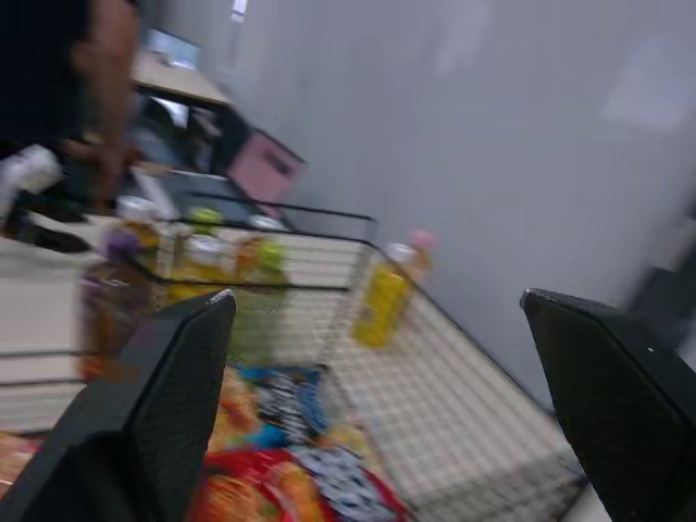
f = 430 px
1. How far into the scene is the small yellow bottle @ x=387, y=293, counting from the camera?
roughly 59.3 cm
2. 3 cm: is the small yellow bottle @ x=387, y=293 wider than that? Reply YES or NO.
YES
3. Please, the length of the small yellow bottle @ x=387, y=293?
roughly 15.4 cm
